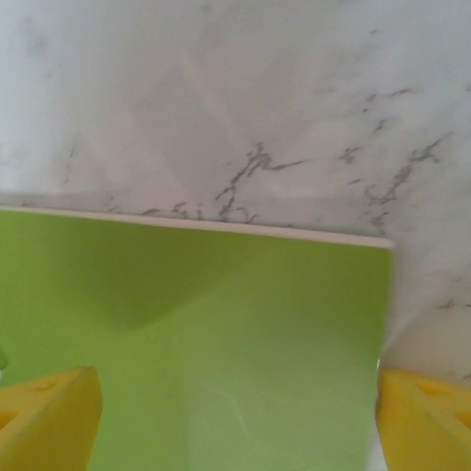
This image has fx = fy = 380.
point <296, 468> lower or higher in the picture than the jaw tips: lower
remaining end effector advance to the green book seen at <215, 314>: 0.01 m
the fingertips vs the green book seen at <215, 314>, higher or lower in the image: lower
